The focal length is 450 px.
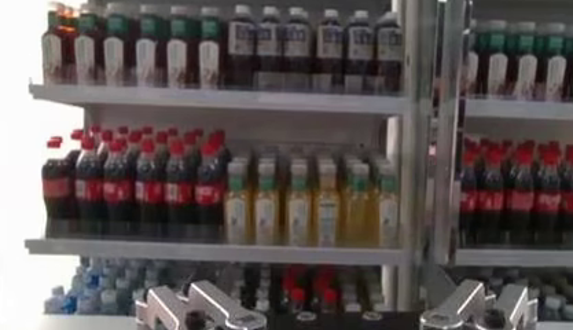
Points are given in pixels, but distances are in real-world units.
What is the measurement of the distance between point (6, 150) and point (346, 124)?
1268mm

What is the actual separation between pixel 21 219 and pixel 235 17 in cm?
122.5

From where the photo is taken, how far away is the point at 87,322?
0.530 meters

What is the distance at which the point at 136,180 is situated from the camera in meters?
1.071

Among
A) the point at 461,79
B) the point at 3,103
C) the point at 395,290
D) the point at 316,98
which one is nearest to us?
the point at 461,79

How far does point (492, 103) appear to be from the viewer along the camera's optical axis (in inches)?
41.16

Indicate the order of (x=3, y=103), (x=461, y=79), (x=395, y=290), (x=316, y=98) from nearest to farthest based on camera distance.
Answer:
(x=461, y=79) → (x=316, y=98) → (x=395, y=290) → (x=3, y=103)

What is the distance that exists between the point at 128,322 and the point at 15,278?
4.958 feet

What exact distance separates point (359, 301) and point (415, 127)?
1.549 ft

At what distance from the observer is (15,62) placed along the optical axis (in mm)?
1674

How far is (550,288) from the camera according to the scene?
121.7 cm

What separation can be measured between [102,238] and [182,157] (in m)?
0.263

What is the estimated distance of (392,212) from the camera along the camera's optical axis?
106.8 cm

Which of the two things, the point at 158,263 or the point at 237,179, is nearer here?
the point at 237,179

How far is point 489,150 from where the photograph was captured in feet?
3.627

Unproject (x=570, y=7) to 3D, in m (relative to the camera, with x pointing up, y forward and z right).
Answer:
(0.478, 1.334, 0.866)

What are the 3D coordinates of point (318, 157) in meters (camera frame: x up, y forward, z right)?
(0.020, 1.201, 0.085)

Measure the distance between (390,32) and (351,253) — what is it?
0.530 metres

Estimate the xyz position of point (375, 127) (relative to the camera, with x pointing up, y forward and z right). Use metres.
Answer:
(0.117, 1.398, 0.278)

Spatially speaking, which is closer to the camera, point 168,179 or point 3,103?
point 168,179

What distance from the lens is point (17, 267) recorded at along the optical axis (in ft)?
5.796

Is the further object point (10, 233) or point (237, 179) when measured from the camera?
point (10, 233)

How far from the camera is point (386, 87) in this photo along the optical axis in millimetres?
1090
